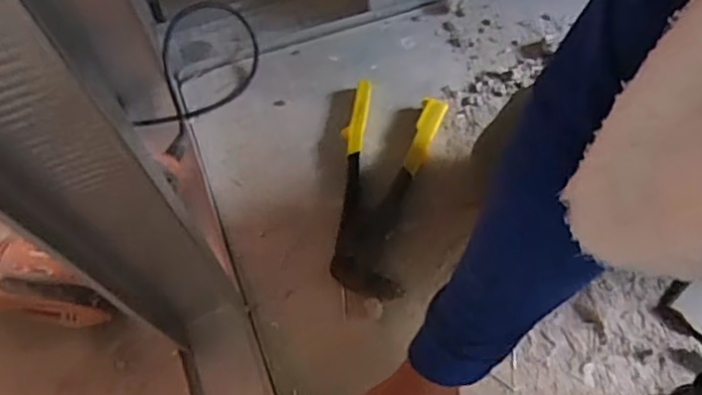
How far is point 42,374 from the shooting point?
65.1 cm

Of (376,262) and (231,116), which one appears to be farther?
(231,116)

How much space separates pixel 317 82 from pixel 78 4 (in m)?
0.27

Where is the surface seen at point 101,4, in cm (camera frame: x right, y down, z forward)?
(-24.6, -19.1, 64.2)

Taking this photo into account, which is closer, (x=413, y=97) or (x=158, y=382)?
(x=158, y=382)

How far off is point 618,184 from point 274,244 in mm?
458

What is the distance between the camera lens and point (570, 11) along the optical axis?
82.0cm

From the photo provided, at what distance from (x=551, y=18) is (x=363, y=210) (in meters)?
0.37

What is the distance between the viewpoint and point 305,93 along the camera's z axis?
0.77m

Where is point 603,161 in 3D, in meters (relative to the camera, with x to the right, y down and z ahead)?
(0.123, -0.017, 0.306)

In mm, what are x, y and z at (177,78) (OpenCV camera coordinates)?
(-207, -143, 773)

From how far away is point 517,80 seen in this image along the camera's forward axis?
0.78 m

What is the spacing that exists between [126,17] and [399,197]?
342mm

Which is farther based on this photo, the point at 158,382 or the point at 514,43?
the point at 514,43

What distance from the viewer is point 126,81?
71.2 centimetres

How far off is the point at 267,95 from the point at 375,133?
0.14m

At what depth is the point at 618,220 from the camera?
31.9cm

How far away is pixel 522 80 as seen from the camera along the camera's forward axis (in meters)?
0.78

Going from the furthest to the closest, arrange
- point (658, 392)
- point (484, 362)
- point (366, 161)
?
1. point (366, 161)
2. point (658, 392)
3. point (484, 362)

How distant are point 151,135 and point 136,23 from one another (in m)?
0.12

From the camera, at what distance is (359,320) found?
67.9 centimetres

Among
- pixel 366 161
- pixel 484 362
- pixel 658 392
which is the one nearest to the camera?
pixel 484 362

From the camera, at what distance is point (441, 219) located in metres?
0.73
